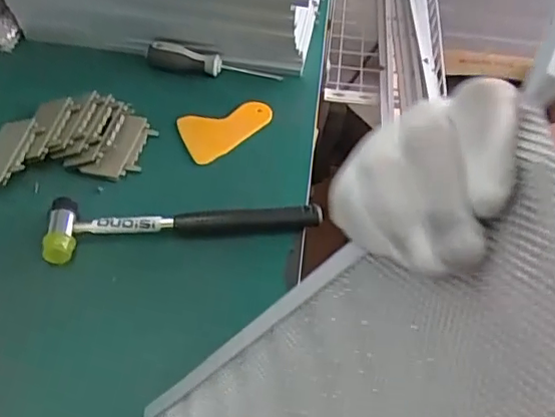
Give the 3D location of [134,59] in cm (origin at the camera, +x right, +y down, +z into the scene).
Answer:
(-16.5, -17.2, 68.8)

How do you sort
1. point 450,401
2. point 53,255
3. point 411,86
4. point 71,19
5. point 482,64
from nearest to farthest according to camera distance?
point 450,401 < point 53,255 < point 71,19 < point 411,86 < point 482,64

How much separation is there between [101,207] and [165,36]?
9.02 inches

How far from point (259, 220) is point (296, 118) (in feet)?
0.567

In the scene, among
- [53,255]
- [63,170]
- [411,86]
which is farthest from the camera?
[411,86]

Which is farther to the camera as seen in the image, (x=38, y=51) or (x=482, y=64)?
(x=482, y=64)

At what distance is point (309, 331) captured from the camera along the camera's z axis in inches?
12.01

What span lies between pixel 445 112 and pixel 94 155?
0.418m

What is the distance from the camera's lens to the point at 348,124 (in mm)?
1289

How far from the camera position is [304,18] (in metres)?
0.607

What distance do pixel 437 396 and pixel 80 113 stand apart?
477 millimetres

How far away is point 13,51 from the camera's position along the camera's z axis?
0.698 metres

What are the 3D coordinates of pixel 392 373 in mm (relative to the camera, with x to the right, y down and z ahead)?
(51, 73, 263)

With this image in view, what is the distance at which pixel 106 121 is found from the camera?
59.7cm

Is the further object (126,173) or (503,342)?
(126,173)

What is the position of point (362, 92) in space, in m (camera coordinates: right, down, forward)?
(0.138, -0.188, 0.967)

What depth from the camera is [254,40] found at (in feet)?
2.148

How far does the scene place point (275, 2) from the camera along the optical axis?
607 millimetres

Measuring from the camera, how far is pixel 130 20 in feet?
2.190

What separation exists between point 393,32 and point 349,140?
36.7 cm

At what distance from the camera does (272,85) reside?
0.676m

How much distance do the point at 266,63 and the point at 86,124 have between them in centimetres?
21.4

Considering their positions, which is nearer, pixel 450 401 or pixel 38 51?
pixel 450 401
